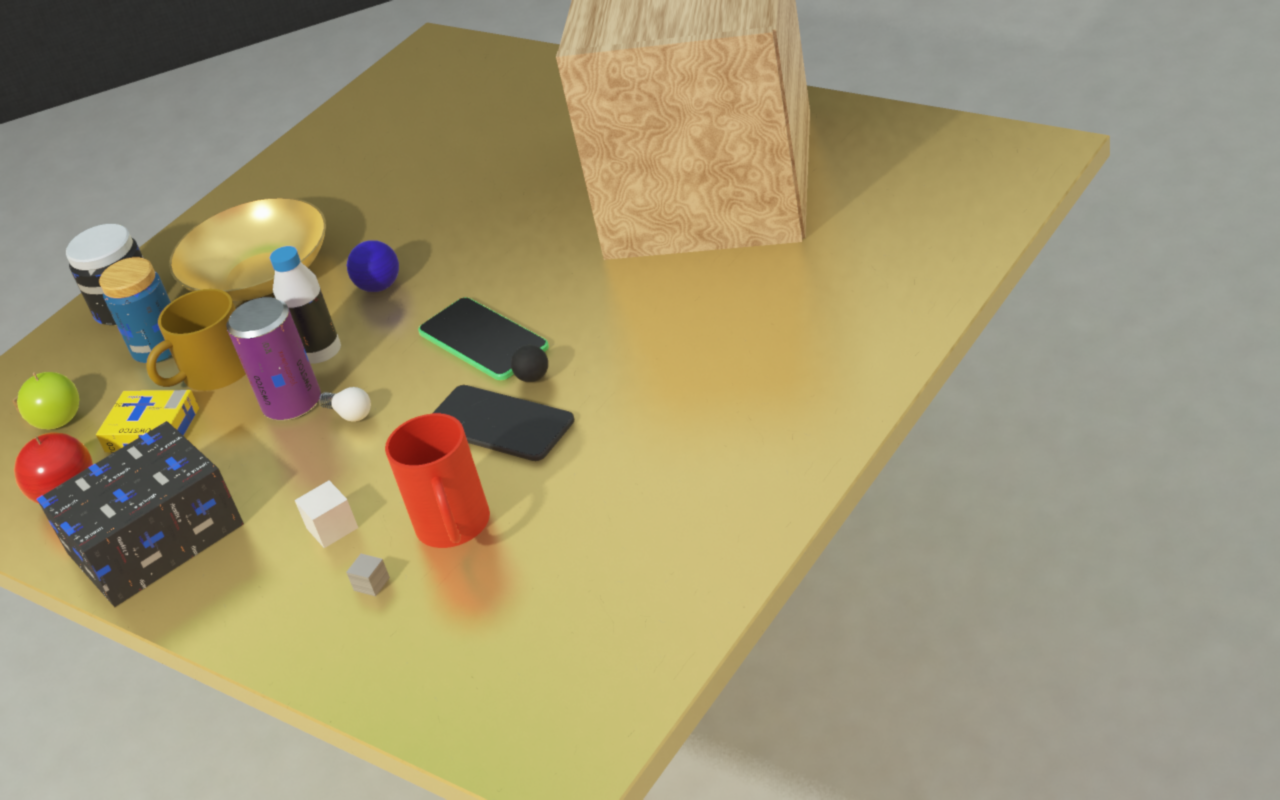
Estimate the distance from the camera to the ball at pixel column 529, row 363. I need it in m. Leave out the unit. 1.75
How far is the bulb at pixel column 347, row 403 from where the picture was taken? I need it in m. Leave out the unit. 1.76
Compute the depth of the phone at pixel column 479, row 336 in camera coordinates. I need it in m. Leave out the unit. 1.84
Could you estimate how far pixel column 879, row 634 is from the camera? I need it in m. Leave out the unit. 2.36
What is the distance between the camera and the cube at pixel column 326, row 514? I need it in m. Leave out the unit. 1.62
